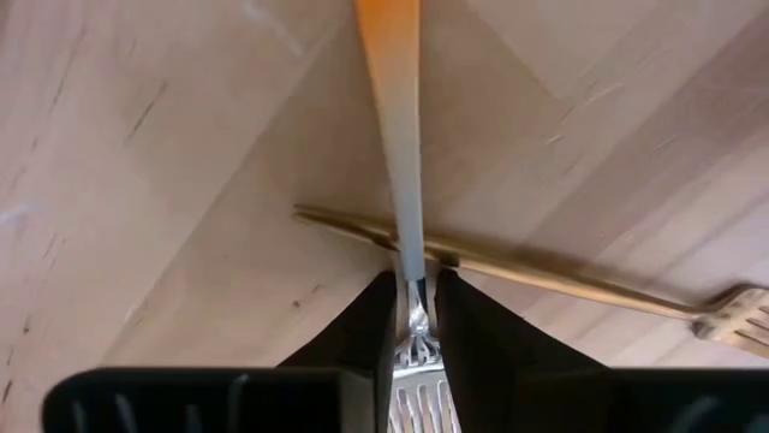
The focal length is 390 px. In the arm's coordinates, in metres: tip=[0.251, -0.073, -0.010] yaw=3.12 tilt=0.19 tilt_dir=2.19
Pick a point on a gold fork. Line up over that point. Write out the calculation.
Gold fork: pixel (729, 320)
Going straight down, the gripper lands at: (419, 285)
Error right in the image ≈ 0.109 m
Error up in the image ≈ -0.024 m
Image right, in the arm's axes = (cos(yaw), sin(yaw)) = (cos(3.12), sin(3.12)) = (-1.000, 0.022)
Image up, in the arm's axes = (-sin(yaw), cos(yaw)) = (-0.022, -1.000)
Move = error right · image right + error up · image up = 0.109 · (-1.000, 0.022) + (-0.024) · (-0.022, -1.000) = (-0.108, 0.026) m
New position = tip + move = (0.251, -0.073) + (-0.108, 0.026) = (0.143, -0.047) m
Length of the move = √((-0.108)² + 0.026²) = 0.111 m
Lined up before moving (within 0.02 m)? 0.111 ≥ 0.02, so no
